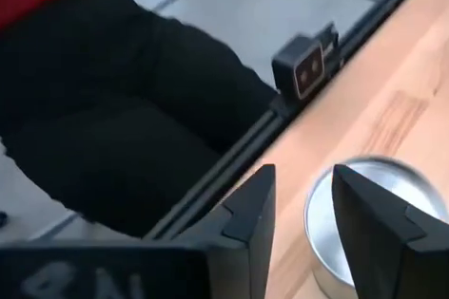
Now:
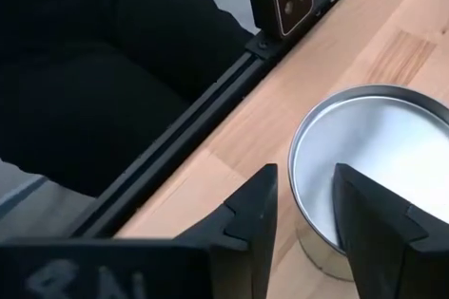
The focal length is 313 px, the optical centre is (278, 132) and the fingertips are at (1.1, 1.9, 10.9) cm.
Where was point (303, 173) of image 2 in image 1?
[319, 227]
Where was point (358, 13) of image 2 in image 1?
[361, 75]
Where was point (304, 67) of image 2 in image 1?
[317, 122]
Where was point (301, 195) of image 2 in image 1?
[314, 240]
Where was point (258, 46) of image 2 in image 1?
[279, 106]
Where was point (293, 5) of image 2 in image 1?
[307, 73]
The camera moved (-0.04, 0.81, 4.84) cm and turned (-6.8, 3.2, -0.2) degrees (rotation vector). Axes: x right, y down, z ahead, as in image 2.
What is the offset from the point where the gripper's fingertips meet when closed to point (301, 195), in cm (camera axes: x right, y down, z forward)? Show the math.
In image 1: (314, 240)
Lens distortion: small
Corrected for the turn = (314, 240) rotated by (6.8, -3.2, 0.2) degrees = (295, 200)
Parallax in x = 295 − 301 = -6 px, too small to triangulate
Estimated depth ≈ 10.5 cm
Right of the camera = (x − centre x) × depth / focal length = (301 − 278) × 10.5 / 313 = 0.8 cm
Down from the camera = (y − centre y) × depth / focal length = (195 − 132) × 10.5 / 313 = 2.1 cm
From the fingertips = (right, down, depth) − fingertips = (0.8, 2.1, 10.5) − (1.1, 1.9, 10.9) = (-0.3, 0.2, -0.4) cm
Between the fingers? yes
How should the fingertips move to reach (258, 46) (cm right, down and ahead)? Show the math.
In image 1: (279, 106)
Lens distortion: small
Corrected for the turn = (279, 106) rotated by (6.8, -3.2, 0.2) degrees = (262, 68)
Parallax in y = 68 − 46 = 22 px
Pixels from centre = 68 − 132 = -64 px
Depth = (focal length × move down − pixels from centre × move ahead) / parallax = (313 × 0.81 − (-64) × 4.84) / 22 = (253.53 − (-309.76)) / 22 = 563.29 / 22 = 25.6 cm
Right of the camera = (x − centre x) × depth / focal length = (258 − 278) × 25.6 / 313 = -1.6 cm
Down from the camera = (y − centre y) × depth / focal length = (46 − 132) × 25.6 / 313 = -7.0 cm
From the fingertips = (right, down, depth) − fingertips = (-1.6, -7.0, 25.6) − (1.1, 1.9, 10.9) = (-2.7, -8.9, 14.7) cm
Between the fingers? no
